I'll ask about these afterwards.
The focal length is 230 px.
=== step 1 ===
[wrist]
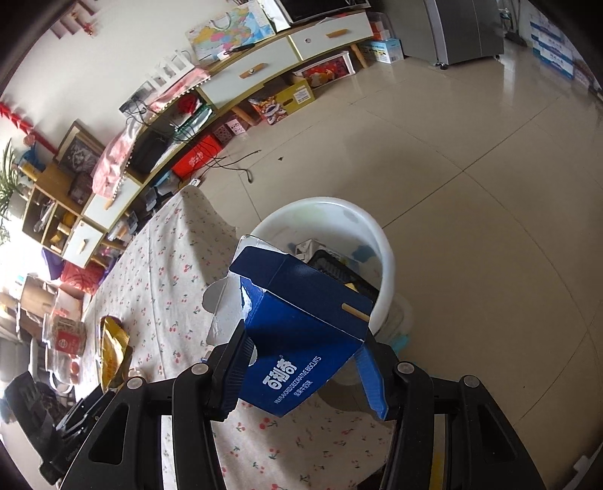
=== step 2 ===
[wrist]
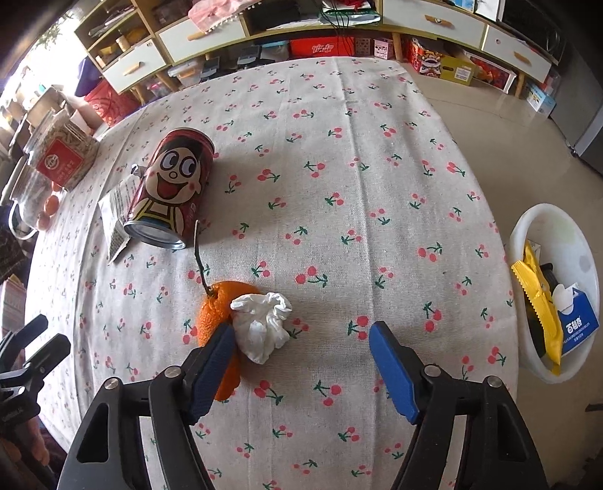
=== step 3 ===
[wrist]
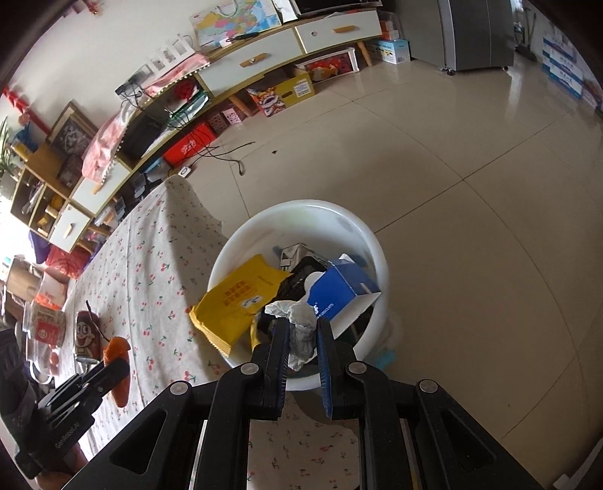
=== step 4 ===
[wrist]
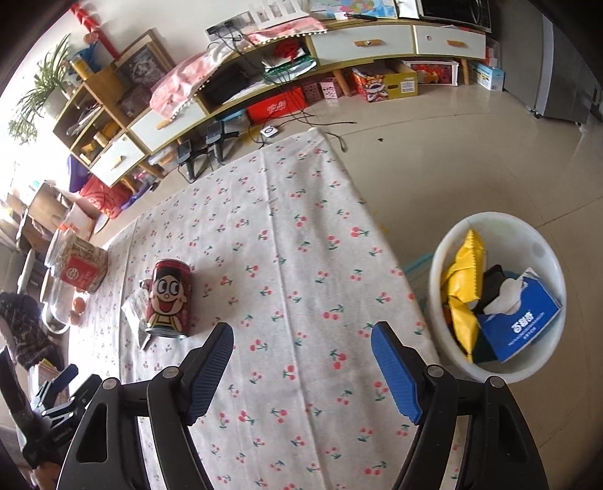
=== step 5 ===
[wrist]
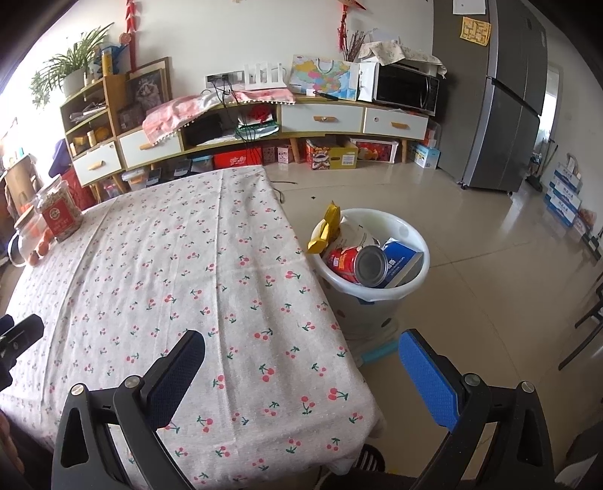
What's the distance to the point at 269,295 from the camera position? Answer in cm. around 26.5 centimetres
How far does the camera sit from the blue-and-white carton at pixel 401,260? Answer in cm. around 31.5 centimetres
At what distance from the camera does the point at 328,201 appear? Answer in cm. around 100.8 centimetres
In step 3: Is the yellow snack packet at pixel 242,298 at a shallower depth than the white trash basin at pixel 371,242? no
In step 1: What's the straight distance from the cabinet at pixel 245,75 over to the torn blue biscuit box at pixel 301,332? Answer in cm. around 116.6 centimetres
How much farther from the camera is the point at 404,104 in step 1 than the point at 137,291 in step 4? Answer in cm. 44.0 centimetres
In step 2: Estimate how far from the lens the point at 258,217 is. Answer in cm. around 15.9 centimetres
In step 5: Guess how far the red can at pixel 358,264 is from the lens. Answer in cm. around 27.3 centimetres
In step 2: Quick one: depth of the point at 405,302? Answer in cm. around 12.8 centimetres
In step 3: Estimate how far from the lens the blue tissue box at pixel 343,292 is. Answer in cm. around 18.0 centimetres
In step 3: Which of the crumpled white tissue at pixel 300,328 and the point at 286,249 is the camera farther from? the point at 286,249
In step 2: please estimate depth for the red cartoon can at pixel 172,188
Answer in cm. around 13.1 centimetres
